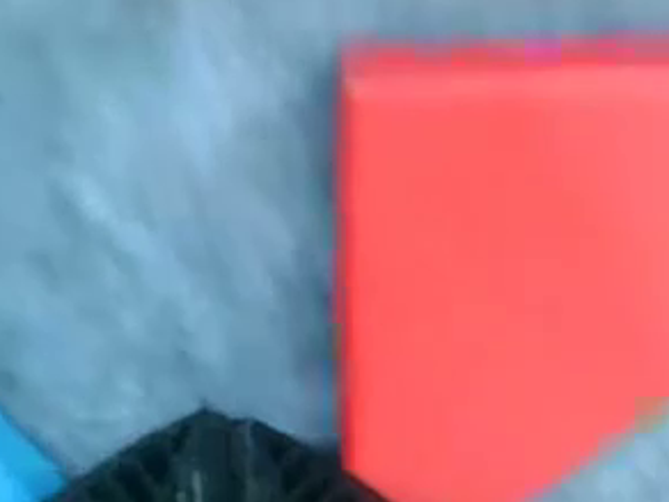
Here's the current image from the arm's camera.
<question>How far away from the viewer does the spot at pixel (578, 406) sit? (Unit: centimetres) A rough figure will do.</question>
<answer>Roughly 11 cm.</answer>
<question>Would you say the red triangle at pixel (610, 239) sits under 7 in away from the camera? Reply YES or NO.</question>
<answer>YES.</answer>
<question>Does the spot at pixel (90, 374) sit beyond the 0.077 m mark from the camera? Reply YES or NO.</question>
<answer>YES.</answer>
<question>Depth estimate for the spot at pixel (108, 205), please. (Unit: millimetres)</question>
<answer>Roughly 97 mm.</answer>
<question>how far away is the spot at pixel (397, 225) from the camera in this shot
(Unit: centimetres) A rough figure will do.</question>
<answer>Roughly 9 cm.</answer>
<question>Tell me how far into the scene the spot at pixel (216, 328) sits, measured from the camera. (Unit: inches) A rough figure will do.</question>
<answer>Roughly 4 in.</answer>
